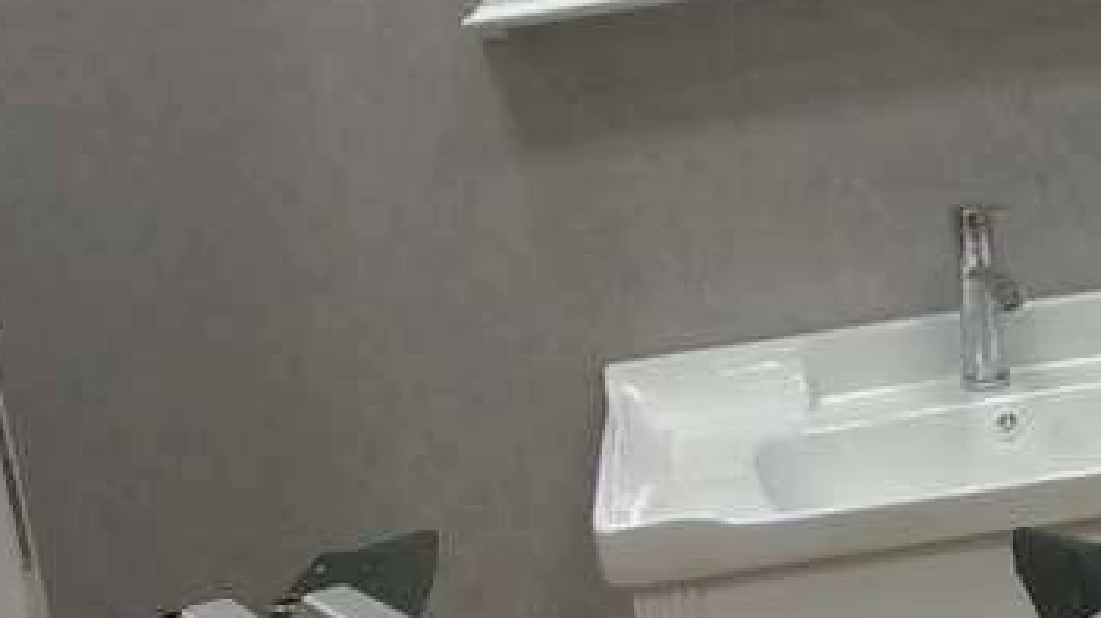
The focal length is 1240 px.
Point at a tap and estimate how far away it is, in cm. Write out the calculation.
Position in the image: (989, 293)
Opposite edges: (985, 204), (994, 386)
Size in the image = sqrt((994 - 985)^2 + (386 - 204)^2) = 182 px
Real size: about 19.0 cm
Depth = focal length * real size / size in the image = 1240 * 19.0 / 182 = 129.5 cm
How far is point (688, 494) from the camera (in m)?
1.053
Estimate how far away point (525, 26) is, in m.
1.290
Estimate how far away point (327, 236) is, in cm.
131.5
